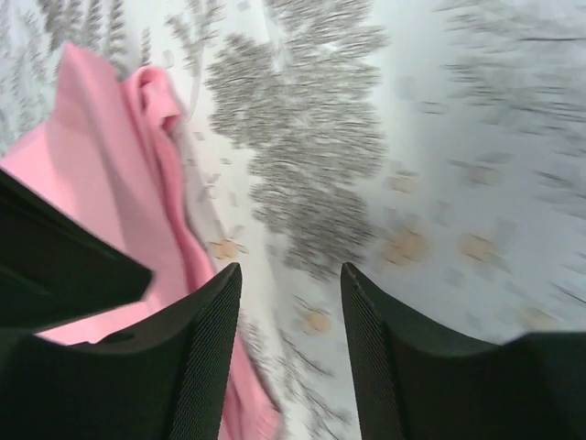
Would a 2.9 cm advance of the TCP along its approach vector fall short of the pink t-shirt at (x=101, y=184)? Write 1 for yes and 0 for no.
1
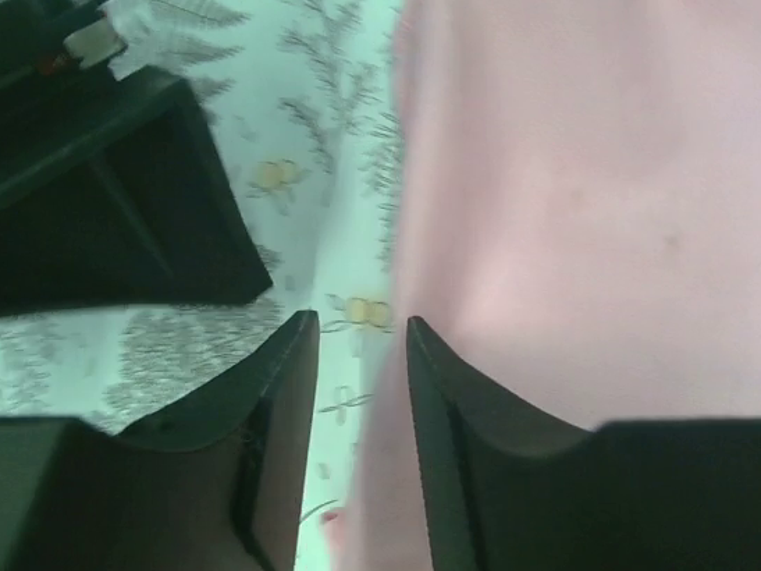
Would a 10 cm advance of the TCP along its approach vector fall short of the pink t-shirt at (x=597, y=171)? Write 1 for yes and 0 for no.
0
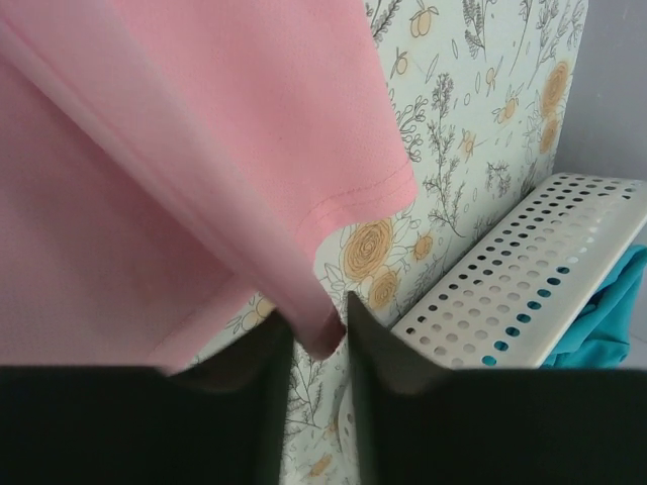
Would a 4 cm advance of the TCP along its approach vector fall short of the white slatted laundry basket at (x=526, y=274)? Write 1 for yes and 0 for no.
1
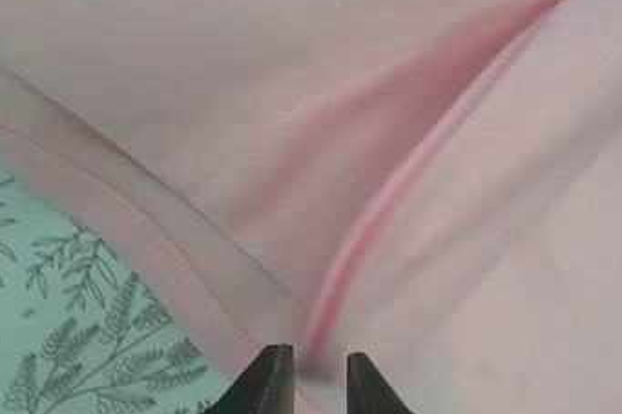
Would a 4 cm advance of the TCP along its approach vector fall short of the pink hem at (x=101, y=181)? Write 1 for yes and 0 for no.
1
